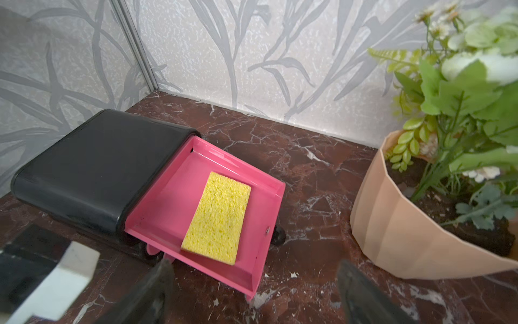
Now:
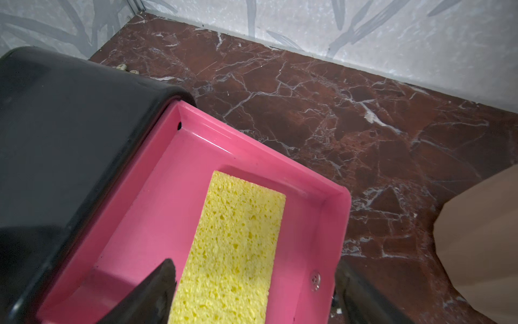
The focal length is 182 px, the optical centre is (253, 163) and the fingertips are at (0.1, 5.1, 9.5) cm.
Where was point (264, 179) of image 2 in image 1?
[239, 180]
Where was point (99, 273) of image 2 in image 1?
[144, 222]
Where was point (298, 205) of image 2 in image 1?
[258, 194]
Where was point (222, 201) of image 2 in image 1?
[215, 186]
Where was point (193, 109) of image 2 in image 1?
[202, 140]
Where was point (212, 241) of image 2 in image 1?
[208, 206]
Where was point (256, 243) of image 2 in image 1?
[233, 209]
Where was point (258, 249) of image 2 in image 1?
[234, 212]
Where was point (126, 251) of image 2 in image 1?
[160, 211]
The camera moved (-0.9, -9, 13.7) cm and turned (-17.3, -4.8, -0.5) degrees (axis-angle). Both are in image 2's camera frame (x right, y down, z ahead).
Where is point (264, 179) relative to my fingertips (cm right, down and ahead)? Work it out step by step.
In image 1: (239, 180)
Lens distortion: small
Corrected for the turn = (239, 180) rotated by (17.3, 4.8, 0.5) degrees = (254, 124)
Parallax in y = 124 − 179 = -55 px
Pixels from centre = 124 − 163 = -39 px
Depth = (focal length × move down − pixels from centre × move ahead) / parallax = (182 × (-9) − (-39) × 13.7) / (-55) = (-1638 − (-534.3)) / (-55) = -1103.7 / (-55) = 20.1 cm
Right of the camera = (x − centre x) × depth / focal length = (264 − 253) × 20.1 / 182 = 1.2 cm
Down from the camera = (y − centre y) × depth / focal length = (179 − 163) × 20.1 / 182 = 1.8 cm
From the fingertips = (right, down, depth) − fingertips = (1.2, 1.8, 20.1) − (0.1, 5.1, 9.5) = (1.1, -3.3, 10.6) cm
Between the fingers? no
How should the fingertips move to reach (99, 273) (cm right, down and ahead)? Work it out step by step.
In image 1: (144, 222)
Lens distortion: small
Corrected for the turn = (144, 222) rotated by (17.3, 4.8, 0.5) degrees = (168, 163)
Parallax in y = 163 − 273 = -110 px
Pixels from centre = 163 − 163 = 0 px
Depth = (focal length × move down − pixels from centre × move ahead) / parallax = (182 × (-9) − 0 × 13.7) / (-110) = (-1638 − 0) / (-110) = -1638 / (-110) = 14.9 cm
Right of the camera ≈ -12.6 cm
Down from the camera ≈ 8.4 cm
From the fingertips = (right, down, depth) − fingertips = (-12.6, 8.4, 14.9) − (0.1, 5.1, 9.5) = (-12.7, 3.3, 5.4) cm
Between the fingers? no
